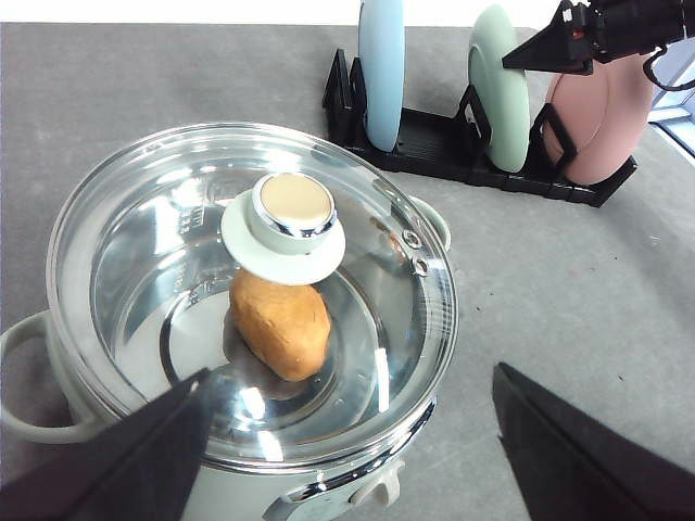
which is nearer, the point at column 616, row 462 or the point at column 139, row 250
the point at column 616, row 462
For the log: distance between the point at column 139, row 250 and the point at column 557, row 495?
12.1 inches
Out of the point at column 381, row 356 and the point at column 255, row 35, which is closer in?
the point at column 381, row 356
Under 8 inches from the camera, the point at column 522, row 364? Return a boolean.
false
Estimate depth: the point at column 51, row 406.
13.7 inches
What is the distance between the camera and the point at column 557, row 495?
3.7 inches
